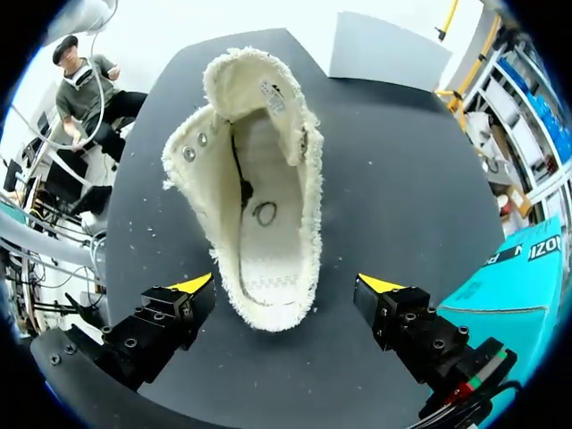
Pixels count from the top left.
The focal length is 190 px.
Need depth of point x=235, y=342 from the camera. about 14.4 cm
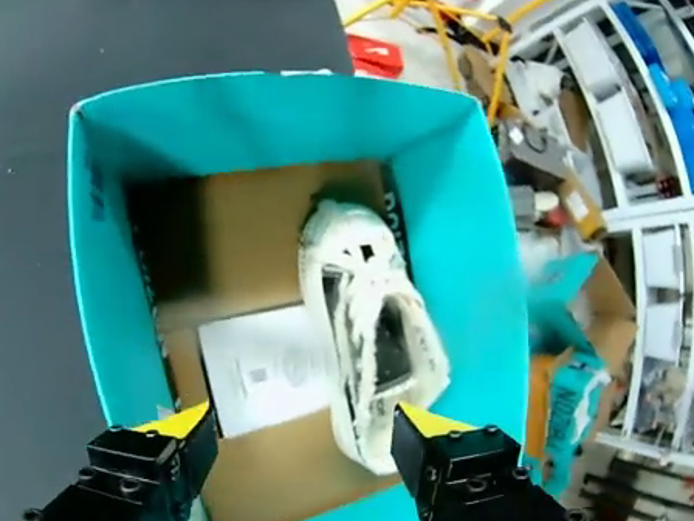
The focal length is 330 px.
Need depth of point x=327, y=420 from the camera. about 31.0 cm
